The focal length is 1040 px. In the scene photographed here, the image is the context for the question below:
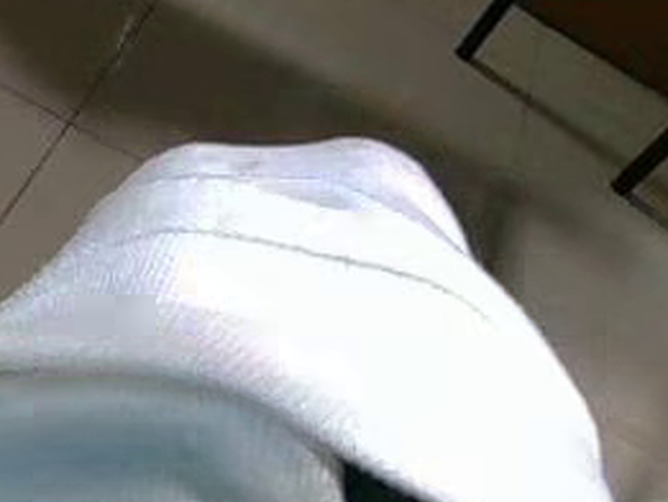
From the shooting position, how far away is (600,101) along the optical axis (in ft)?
5.48

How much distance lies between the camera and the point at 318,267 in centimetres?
8.8

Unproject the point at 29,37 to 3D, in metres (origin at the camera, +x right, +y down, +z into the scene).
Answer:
(-0.381, -0.266, 1.231)

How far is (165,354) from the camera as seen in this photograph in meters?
0.07

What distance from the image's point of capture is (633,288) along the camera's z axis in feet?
4.80

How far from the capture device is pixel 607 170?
5.185 ft

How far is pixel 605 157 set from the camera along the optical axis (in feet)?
5.24

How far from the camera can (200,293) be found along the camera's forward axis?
0.08 meters

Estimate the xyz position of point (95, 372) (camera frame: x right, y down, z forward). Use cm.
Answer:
(-1.7, 0.8, 7.2)

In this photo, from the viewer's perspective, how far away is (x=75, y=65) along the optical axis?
4.066ft

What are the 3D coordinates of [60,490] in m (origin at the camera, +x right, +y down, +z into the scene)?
(-0.019, 0.016, 0.071)

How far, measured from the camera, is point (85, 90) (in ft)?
4.02
